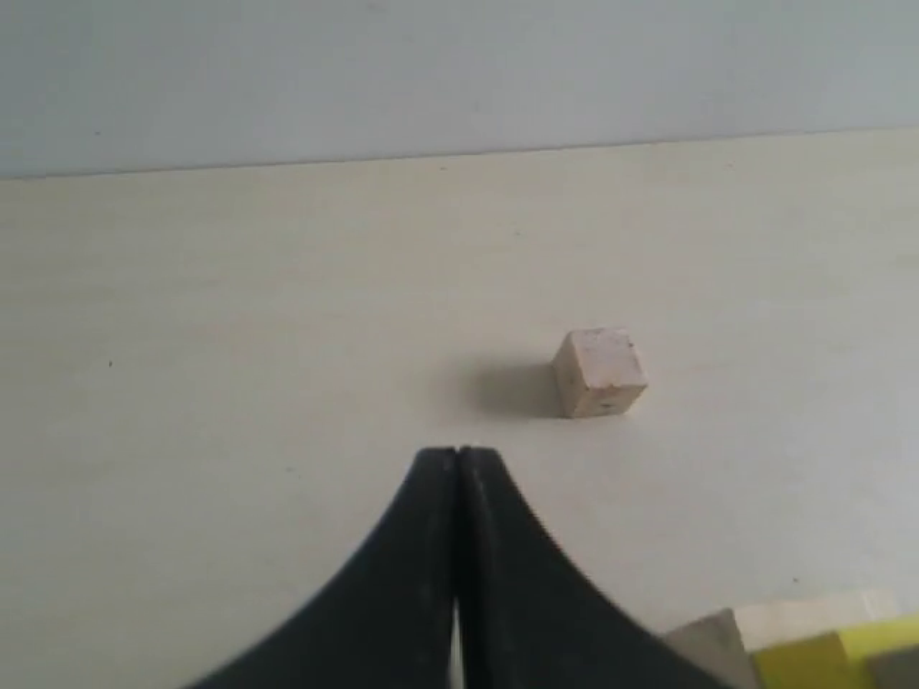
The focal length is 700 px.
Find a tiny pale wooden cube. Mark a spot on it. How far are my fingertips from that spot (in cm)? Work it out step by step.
Where the fingertips would meet: pixel (466, 500), depth ≈ 12.0 cm
Tiny pale wooden cube: pixel (600, 379), depth ≈ 39.9 cm
Forward = object depth - fingertip depth = 39.9 - 12.0 = 27.9 cm
Right of the fingertips ≈ 8.0 cm
Down from the fingertips ≈ 0.6 cm
Total distance = √(forward² + right² + down²) = √(27.9² + 8.0² + 0.6²) = 29.0 cm
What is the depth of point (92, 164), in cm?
47.0
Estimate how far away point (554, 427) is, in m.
0.424
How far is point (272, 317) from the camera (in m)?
0.435
